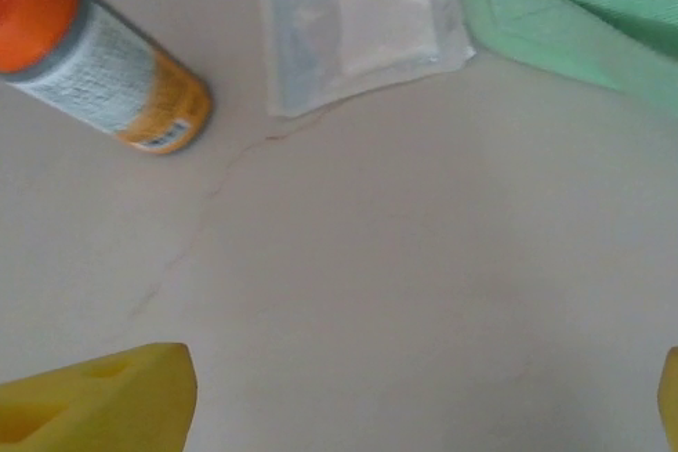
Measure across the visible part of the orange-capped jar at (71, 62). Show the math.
True size: about 4.8 cm
Endpoints: (42, 100), (113, 10)
Size in the image = sqrt((113 - 42)^2 + (100 - 10)^2) = 115 px
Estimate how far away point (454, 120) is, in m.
0.253
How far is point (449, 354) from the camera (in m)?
0.219
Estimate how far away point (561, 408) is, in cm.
20.2
